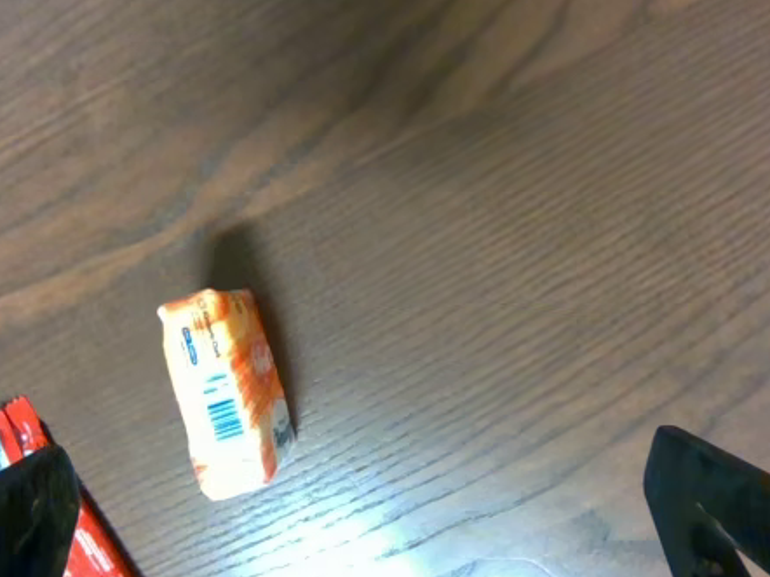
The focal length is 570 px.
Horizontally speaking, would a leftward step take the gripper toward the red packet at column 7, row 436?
yes
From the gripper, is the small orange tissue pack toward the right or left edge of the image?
left
